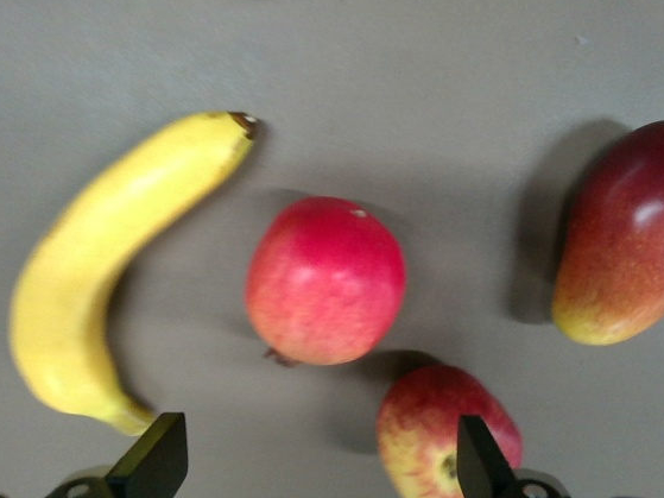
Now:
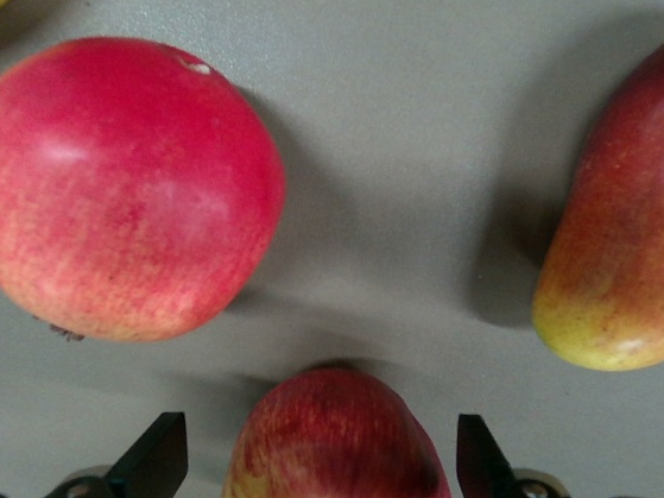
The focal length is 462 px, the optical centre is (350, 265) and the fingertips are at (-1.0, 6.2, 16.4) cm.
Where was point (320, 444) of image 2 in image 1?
[442, 408]
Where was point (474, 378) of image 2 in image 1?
[519, 360]
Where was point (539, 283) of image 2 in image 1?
[554, 297]
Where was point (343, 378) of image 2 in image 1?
[441, 370]
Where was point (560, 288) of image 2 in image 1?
[567, 299]
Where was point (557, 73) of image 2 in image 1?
[548, 164]
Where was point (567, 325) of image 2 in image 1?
[574, 320]
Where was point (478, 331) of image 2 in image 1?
[517, 329]
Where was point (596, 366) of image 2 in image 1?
[596, 343]
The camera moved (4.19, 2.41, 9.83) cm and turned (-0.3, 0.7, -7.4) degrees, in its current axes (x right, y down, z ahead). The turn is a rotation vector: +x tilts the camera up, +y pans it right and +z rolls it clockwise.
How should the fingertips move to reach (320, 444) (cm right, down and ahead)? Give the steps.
In image 1: (442, 408)
Lens distortion: small
Corrected for the turn = (442, 408) rotated by (0.3, -0.7, 7.4) degrees = (417, 415)
Parallax in x = 417 - 320 = 97 px
Pixels from centre = 417 - 350 = 67 px
Depth = (focal length * move right - pixels from centre * move ahead) / parallax = (462 * 4.19 - 67 * 9.83) / 97 = (1935.78 - 658.61) / 97 = 1277.17 / 97 = 13.2 cm
Right of the camera = (x - centre x) * depth / focal length = (320 - 350) * 13.2 / 462 = -0.9 cm
Down from the camera = (y - centre y) * depth / focal length = (444 - 265) * 13.2 / 462 = 5.1 cm
Offset = (right, down, depth) - fingertips = (-0.9, 5.1, 13.2) - (-1.0, 6.2, 16.4) = (0.1, -1.1, -3.2) cm
Between the fingers? maybe
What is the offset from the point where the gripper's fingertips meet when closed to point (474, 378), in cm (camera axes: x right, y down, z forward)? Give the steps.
In image 1: (519, 360)
Lens distortion: small
Corrected for the turn = (519, 360) rotated by (0.3, -0.7, 7.4) degrees = (499, 378)
Parallax in x = 499 - 474 = 25 px
Pixels from centre = 499 - 350 = 149 px
Depth = (focal length * move right - pixels from centre * move ahead) / parallax = (462 * 4.19 - 149 * 9.83) / 25 = (1935.78 - 1464.67) / 25 = 471.11 / 25 = 18.8 cm
Right of the camera = (x - centre x) * depth / focal length = (474 - 350) * 18.8 / 462 = 5.0 cm
Down from the camera = (y - centre y) * depth / focal length = (378 - 265) * 18.8 / 462 = 4.6 cm
Offset = (right, down, depth) - fingertips = (5.0, 4.6, 18.8) - (-1.0, 6.2, 16.4) = (6.0, -1.6, 2.4) cm
Between the fingers? no
